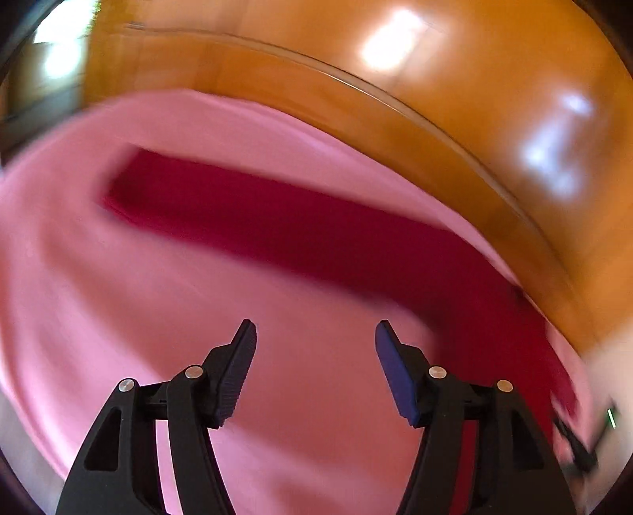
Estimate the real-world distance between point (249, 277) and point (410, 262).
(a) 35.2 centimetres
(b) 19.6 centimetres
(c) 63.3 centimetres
(b) 19.6 centimetres
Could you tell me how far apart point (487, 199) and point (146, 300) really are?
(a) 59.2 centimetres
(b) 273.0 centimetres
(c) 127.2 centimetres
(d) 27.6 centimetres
(a) 59.2 centimetres
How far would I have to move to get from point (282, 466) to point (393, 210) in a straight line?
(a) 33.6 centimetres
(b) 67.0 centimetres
(a) 33.6 centimetres
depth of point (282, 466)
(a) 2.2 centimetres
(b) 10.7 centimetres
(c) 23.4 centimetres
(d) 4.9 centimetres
(b) 10.7 centimetres
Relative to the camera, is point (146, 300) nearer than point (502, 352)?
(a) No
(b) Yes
(b) Yes
